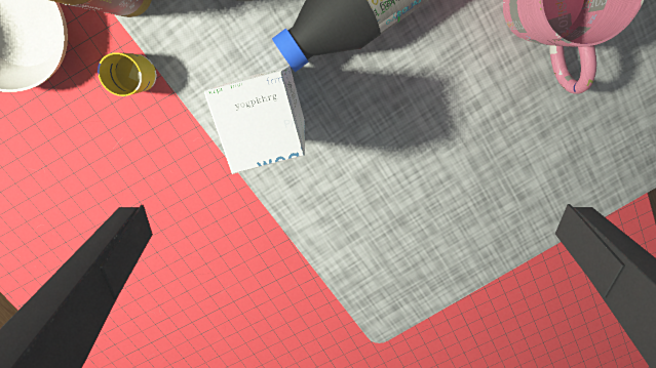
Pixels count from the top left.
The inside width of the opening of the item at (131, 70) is 3 centimetres.
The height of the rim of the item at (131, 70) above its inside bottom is 3 centimetres.
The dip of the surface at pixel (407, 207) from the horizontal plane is 0°.
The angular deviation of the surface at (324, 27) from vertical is 63°.
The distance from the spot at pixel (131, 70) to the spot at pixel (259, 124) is 16 centimetres.
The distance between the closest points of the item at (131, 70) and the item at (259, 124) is 7 centimetres.
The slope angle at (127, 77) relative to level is 0°.
